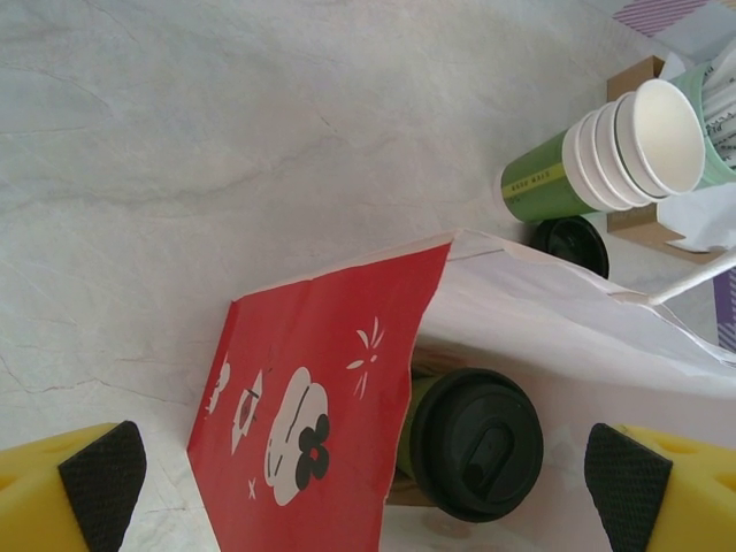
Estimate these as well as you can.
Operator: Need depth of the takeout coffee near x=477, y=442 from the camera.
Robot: 10.1 in
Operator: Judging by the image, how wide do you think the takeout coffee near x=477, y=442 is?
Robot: 3.3 in
